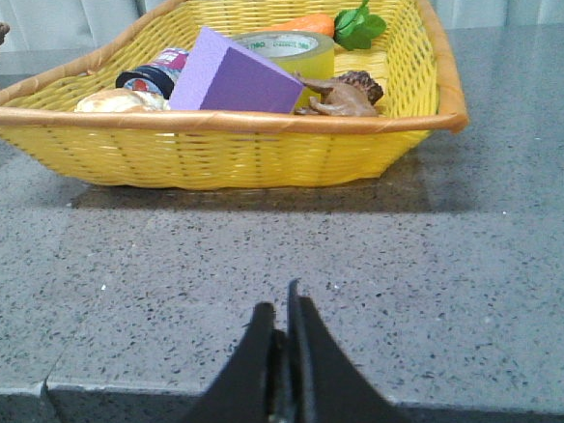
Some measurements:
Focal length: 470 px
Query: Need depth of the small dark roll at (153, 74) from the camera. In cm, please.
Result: 38.9 cm
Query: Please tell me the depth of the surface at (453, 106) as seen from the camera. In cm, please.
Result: 24.4 cm
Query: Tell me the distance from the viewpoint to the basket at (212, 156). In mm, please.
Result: 273 mm
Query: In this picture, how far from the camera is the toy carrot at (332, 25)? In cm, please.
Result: 51.8 cm
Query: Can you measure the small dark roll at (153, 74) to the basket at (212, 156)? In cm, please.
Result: 15.6 cm
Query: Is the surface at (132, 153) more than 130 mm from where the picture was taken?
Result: Yes
